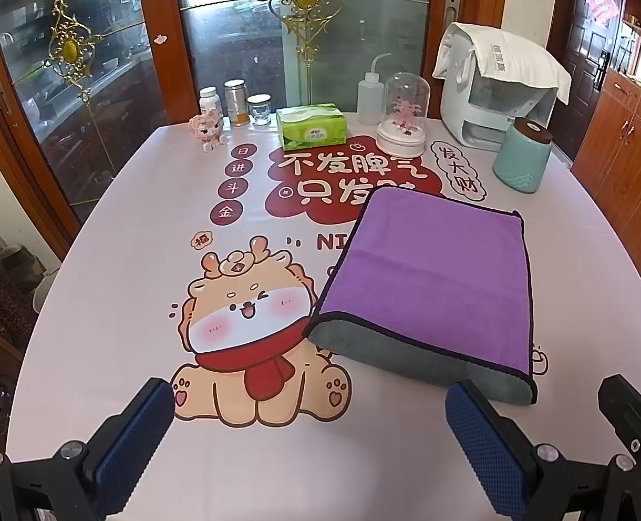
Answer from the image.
which one closer to camera, the purple towel @ (435, 276) or the squeeze bottle @ (369, 102)?
[1] the purple towel
[2] the squeeze bottle

1

Depth to the white appliance @ (493, 92), please.
[1] 58.4 cm
[2] 83.3 cm

1

What's the z-distance of the teal canister @ (521, 155) from the camera?
[1] 20.4 cm
[2] 32.8 cm
[3] 52.7 cm

3

Guess how far the table @ (141, 271) is from the lens.
[1] 43.9 cm
[2] 22.3 cm

1

From this vantage point, how far off is the green tissue box @ (311, 126)?
[1] 34.4 cm
[2] 19.3 cm
[3] 10.9 cm
[4] 61.2 cm

4

For point (378, 468) and point (492, 133), which is farther from the camera?
[1] point (378, 468)
[2] point (492, 133)

2

distance from camera to point (154, 320)?
[1] 156.6 cm
[2] 98.0 cm
[3] 61.3 cm
[4] 38.3 cm

4

